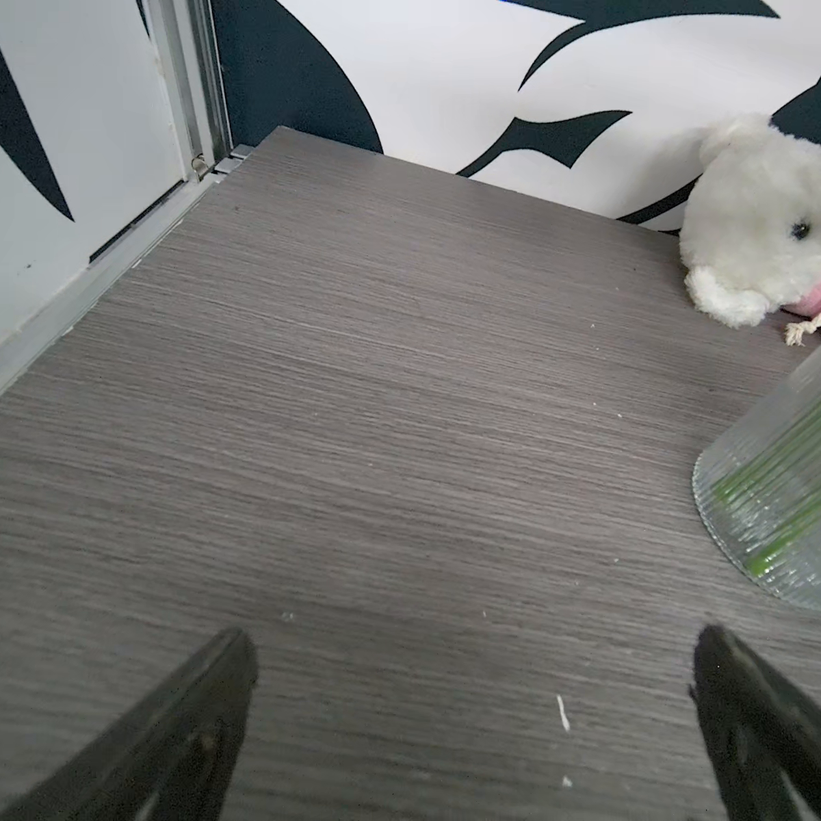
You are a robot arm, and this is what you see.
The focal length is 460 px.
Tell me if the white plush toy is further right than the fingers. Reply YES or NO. YES
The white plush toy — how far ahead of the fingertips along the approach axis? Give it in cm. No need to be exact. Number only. 26
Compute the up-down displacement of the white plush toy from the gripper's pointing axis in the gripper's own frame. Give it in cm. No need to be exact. 5 up
